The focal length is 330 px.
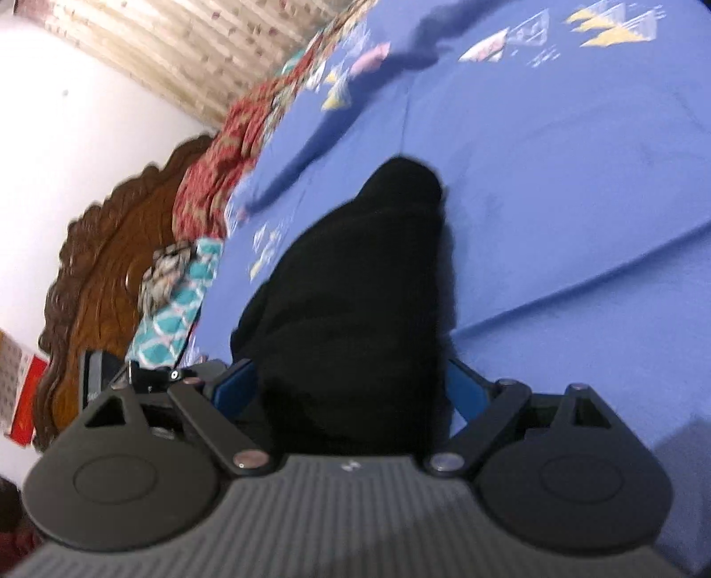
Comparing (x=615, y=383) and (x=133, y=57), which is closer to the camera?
(x=615, y=383)

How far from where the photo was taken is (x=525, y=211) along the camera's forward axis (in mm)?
180

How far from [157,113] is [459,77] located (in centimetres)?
160.2

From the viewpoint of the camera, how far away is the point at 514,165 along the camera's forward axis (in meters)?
0.205

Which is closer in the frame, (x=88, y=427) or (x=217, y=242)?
(x=88, y=427)

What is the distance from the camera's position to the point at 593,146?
0.148m

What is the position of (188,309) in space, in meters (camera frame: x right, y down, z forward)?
(-0.479, 0.067, 0.921)

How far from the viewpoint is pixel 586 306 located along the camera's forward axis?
12.0cm

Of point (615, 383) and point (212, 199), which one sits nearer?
point (615, 383)

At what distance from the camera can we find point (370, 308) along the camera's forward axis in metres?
0.157

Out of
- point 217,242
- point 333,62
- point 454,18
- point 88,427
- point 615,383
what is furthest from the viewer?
point 217,242

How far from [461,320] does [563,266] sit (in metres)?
0.067

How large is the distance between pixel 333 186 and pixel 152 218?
1.066 m

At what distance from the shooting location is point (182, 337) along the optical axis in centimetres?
88.6

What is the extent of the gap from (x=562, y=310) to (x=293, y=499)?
0.139 metres

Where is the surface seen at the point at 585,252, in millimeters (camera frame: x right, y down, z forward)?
(117, -17, 133)

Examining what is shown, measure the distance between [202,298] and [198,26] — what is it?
1243mm

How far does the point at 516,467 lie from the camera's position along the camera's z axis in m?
0.051

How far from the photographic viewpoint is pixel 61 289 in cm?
88.4

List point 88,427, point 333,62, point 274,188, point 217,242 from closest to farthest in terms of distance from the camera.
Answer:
point 88,427 → point 333,62 → point 274,188 → point 217,242

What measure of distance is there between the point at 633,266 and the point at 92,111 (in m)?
1.885

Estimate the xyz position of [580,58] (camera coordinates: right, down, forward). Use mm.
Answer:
(196, -193, 177)

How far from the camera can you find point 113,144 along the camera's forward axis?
1.156 meters
